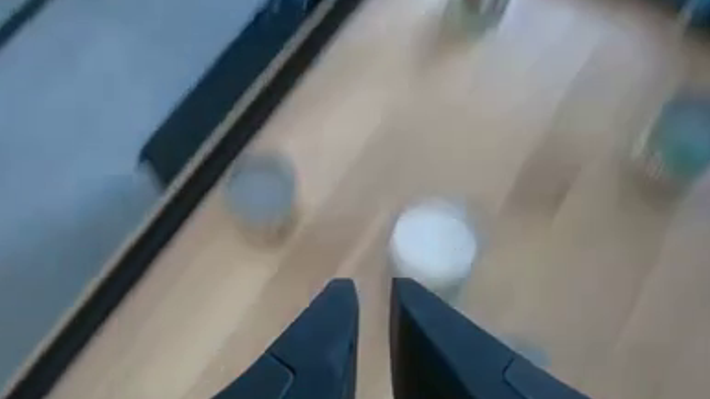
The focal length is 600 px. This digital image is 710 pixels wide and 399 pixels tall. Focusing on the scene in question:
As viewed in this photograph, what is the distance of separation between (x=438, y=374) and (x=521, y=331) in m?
0.476

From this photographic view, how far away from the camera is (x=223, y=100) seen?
3.484 feet

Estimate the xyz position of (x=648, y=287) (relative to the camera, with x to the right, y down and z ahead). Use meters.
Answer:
(0.256, 0.078, 0.538)

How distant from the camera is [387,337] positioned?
51.9 cm

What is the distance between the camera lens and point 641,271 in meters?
0.545

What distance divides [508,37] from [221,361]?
1.473 feet

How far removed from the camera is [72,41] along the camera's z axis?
5.530ft

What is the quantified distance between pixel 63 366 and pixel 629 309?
49.4 centimetres

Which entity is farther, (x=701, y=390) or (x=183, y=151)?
(x=183, y=151)

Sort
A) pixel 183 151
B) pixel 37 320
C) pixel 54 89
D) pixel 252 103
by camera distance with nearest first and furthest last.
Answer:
pixel 252 103, pixel 183 151, pixel 37 320, pixel 54 89

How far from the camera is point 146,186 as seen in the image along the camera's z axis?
1.476 m

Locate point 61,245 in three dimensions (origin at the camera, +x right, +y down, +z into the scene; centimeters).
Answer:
(-71.6, 11.2, 139.8)

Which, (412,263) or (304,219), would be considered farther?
(304,219)

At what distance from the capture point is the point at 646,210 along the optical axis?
57.1 cm

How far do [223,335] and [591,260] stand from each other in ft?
1.103

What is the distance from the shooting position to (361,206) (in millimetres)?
572

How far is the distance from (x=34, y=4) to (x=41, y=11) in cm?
3.9

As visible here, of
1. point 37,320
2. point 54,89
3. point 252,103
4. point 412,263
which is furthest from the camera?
point 54,89

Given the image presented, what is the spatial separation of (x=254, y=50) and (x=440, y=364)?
43.15 inches

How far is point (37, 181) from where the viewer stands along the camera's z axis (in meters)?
1.480

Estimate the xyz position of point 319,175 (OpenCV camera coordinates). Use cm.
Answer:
(-3.7, -2.3, 58.5)

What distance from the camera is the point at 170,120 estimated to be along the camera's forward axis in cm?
104.4

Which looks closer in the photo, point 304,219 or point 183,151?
point 304,219
